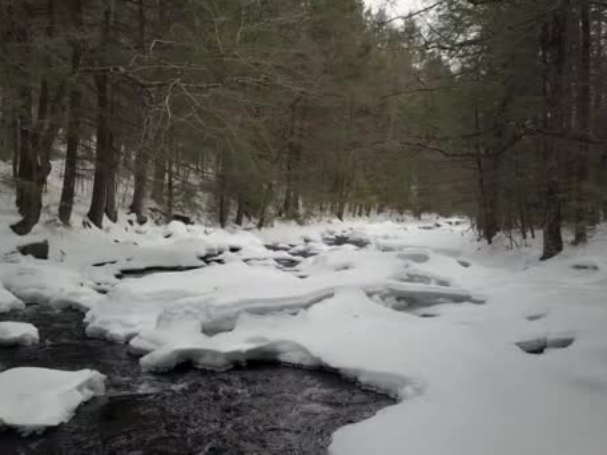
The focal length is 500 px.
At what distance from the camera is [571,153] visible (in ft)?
31.2

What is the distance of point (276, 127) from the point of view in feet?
70.4

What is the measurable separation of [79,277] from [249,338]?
16.3 feet

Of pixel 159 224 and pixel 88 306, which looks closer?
pixel 88 306

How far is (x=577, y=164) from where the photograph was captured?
9745mm

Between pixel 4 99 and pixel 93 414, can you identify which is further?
pixel 4 99

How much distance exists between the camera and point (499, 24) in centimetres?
667

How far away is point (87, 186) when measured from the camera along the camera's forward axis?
70.5ft

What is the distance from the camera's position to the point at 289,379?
5.53 metres

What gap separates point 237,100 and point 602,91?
6024 mm

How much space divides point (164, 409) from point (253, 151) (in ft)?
19.9

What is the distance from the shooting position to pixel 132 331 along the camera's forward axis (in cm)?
671

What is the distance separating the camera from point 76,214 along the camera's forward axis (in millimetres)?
14617

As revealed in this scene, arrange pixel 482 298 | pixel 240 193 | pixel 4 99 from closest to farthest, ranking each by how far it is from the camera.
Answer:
pixel 482 298
pixel 4 99
pixel 240 193

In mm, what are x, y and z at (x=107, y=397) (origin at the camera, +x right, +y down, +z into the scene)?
(-1927, 1665, 4815)

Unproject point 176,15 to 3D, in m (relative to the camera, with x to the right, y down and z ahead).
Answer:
(-2.44, -4.08, 9.51)

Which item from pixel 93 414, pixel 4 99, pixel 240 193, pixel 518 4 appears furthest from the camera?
pixel 240 193

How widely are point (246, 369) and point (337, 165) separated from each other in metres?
24.7

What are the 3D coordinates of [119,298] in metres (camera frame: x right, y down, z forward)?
(-2.98, 1.15, 7.94)

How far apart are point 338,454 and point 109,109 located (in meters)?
9.72

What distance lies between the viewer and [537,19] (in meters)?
5.12

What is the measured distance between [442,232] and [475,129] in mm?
20307

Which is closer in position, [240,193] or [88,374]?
[88,374]
